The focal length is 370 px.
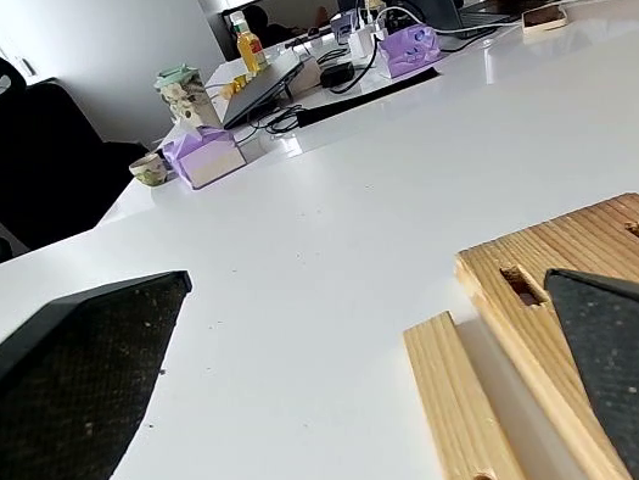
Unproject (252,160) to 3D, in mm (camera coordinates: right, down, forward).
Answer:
(-119, -144, 689)

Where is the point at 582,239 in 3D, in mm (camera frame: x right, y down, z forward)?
(155, -1, 205)

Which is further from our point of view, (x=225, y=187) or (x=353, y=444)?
(x=225, y=187)

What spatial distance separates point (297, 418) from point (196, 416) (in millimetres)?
77

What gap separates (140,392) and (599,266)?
0.22 metres

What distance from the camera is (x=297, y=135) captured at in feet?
2.34

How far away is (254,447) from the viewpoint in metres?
0.22

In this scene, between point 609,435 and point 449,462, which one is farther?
point 449,462

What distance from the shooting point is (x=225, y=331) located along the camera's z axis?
12.55 inches

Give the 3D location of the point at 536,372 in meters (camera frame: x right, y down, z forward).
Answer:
(0.103, 0.063, 0.165)

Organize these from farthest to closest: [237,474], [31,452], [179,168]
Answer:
1. [179,168]
2. [237,474]
3. [31,452]

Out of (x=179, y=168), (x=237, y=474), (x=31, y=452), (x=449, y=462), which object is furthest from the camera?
(x=179, y=168)

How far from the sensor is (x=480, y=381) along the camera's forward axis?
0.621ft

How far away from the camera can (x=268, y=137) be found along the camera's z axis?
763 millimetres

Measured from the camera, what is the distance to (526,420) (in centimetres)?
16.5

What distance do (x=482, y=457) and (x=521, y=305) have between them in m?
0.08

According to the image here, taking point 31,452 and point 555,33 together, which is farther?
point 555,33

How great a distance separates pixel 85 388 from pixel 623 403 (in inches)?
3.76

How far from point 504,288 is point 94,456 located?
0.644ft

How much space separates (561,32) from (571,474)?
77.6cm

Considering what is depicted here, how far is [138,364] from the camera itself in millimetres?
80

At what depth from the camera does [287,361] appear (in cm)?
26.8

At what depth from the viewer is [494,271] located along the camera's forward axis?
212mm
